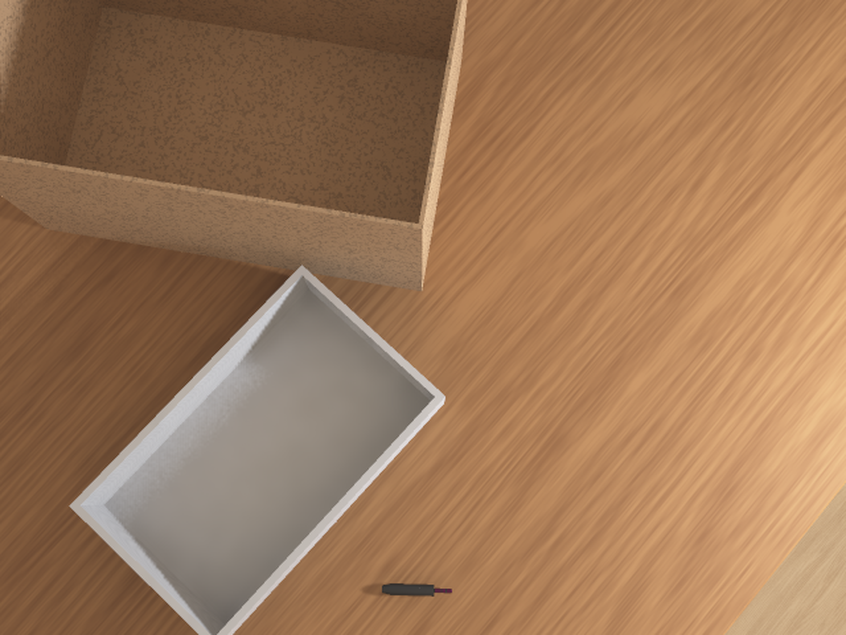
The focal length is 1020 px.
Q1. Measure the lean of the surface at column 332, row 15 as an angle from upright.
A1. 0°

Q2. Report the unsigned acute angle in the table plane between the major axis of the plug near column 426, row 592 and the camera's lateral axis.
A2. 2°

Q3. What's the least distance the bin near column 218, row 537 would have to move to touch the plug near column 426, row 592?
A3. 2.4 in

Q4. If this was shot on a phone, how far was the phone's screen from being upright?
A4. 80°

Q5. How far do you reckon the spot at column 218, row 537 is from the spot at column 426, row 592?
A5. 6.8 in

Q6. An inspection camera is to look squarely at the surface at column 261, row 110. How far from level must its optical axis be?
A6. 90°

